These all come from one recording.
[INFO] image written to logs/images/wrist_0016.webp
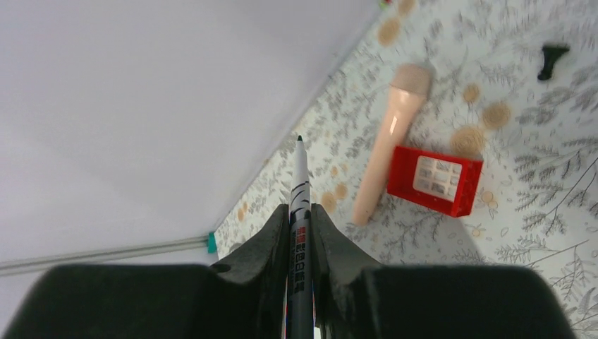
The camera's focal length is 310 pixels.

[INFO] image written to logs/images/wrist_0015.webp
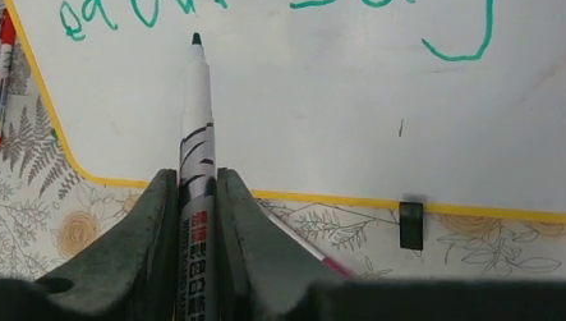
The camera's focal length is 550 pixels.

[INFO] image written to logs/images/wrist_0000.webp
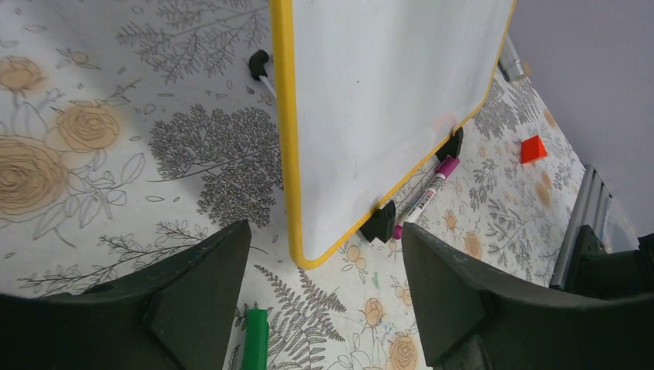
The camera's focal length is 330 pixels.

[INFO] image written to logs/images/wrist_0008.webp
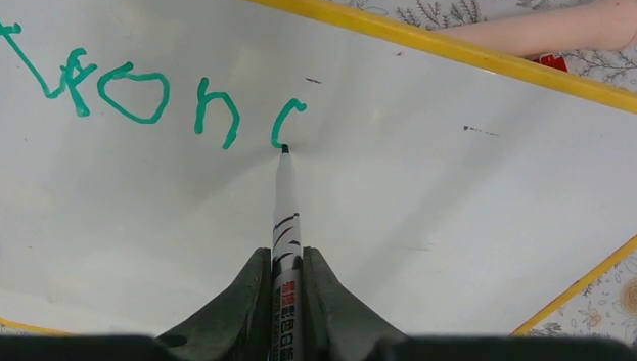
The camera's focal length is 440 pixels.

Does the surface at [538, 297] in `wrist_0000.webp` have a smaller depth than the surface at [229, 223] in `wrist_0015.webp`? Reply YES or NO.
YES.
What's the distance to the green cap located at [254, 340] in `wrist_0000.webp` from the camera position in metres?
Roughly 0.179 metres.
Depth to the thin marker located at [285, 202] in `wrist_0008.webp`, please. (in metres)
Roughly 0.155 metres.
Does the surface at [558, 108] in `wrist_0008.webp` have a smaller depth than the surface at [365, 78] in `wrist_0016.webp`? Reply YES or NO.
YES.
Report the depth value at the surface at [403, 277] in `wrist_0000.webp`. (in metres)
Roughly 0.268 metres.
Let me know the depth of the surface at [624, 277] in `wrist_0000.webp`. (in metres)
Roughly 0.400 metres.
